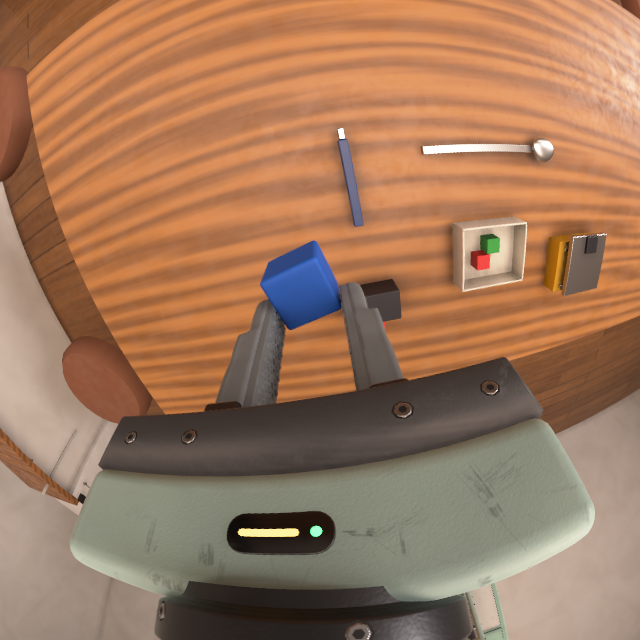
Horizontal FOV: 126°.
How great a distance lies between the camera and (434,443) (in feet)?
0.161

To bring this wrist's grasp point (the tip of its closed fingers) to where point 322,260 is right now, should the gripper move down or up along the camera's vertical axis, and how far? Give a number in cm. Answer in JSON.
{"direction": "up", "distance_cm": 2.2}

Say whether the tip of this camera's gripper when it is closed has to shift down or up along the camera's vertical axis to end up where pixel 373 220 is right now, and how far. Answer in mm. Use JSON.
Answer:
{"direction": "up", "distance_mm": 167}

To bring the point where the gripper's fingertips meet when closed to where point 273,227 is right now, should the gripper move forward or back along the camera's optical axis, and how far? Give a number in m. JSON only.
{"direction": "forward", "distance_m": 0.333}

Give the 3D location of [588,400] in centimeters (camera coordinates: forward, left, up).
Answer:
(209.9, -287.8, -86.3)

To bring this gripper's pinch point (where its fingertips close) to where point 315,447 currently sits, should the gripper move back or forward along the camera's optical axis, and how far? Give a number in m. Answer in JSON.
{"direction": "back", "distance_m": 0.098}

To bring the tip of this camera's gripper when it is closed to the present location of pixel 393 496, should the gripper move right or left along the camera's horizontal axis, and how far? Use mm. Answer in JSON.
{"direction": "right", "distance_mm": 17}

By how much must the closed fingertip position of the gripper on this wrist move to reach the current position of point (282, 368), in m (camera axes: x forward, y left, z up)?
(0.500, 0.081, -0.117)

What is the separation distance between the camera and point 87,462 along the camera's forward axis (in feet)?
4.481

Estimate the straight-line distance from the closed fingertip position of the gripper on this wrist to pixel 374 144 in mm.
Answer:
393

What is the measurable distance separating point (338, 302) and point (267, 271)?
3.8cm

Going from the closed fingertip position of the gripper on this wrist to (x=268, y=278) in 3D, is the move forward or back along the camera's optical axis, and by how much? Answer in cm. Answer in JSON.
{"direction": "back", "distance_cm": 2.1}

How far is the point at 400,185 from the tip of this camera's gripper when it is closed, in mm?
397

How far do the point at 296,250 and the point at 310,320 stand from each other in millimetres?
37

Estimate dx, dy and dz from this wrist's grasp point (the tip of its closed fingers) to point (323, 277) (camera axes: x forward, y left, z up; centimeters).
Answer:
(-2.2, -0.6, 1.3)

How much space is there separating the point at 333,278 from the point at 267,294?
0.123 ft

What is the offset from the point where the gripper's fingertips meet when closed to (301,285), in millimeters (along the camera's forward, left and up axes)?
(-20, 4, 9)

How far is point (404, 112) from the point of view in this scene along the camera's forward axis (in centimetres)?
38.0

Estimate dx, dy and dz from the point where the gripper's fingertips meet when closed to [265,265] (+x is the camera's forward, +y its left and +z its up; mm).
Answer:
(370, 95, 94)

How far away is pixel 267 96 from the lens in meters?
0.365
